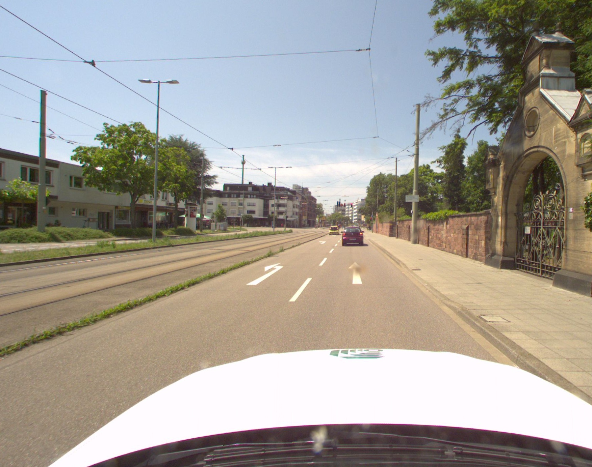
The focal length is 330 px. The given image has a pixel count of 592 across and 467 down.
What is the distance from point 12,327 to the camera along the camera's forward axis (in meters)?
5.73

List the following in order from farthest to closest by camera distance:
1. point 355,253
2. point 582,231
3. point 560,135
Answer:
1. point 355,253
2. point 560,135
3. point 582,231

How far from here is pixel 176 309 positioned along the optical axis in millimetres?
6693

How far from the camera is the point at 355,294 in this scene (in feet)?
23.5

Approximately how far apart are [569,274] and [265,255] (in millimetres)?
12544

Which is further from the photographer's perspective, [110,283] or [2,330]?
[110,283]

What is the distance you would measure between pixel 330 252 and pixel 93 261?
1060 centimetres

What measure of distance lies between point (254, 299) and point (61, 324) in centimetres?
303

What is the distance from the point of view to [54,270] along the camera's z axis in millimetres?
11889

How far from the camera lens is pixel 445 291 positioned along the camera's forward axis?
272 inches

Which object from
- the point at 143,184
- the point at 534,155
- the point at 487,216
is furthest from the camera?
the point at 143,184

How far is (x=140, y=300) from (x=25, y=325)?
174 centimetres

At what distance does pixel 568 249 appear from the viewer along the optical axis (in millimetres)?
6433

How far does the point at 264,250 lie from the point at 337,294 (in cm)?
1306

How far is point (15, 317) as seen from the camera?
6426 millimetres

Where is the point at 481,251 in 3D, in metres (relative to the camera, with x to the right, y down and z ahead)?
(7.20, 0.70, 11.63)

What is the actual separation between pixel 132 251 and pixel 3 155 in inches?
833

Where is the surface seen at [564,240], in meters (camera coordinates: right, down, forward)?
(6.13, 0.16, 6.53)

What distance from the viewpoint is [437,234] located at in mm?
18248

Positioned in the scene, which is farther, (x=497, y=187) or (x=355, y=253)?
(x=355, y=253)

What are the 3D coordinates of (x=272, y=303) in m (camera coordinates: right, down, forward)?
(-0.39, 1.38, 6.70)

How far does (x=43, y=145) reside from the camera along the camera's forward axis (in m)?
26.4

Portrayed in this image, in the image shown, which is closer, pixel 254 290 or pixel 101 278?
pixel 254 290
